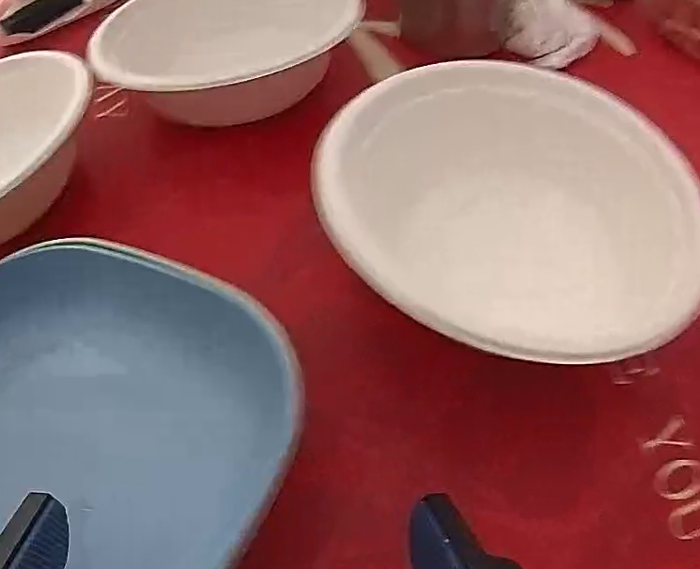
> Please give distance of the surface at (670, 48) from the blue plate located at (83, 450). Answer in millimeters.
396 mm
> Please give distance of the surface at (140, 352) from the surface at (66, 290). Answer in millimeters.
37 mm
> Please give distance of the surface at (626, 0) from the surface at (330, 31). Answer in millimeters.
265 mm
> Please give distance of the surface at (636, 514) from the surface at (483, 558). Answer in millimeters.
97 mm
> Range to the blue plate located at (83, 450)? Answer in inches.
6.5 in
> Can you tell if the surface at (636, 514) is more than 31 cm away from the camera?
No
